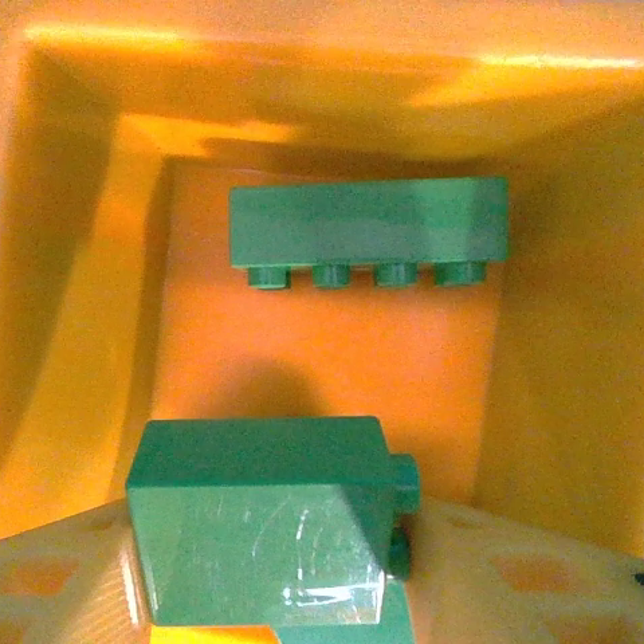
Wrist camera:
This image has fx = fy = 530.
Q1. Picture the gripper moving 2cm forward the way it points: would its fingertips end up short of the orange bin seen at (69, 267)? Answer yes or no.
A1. yes

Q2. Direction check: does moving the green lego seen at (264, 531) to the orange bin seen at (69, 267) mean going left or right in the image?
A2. left

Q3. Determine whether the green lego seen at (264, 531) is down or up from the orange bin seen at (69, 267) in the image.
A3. down

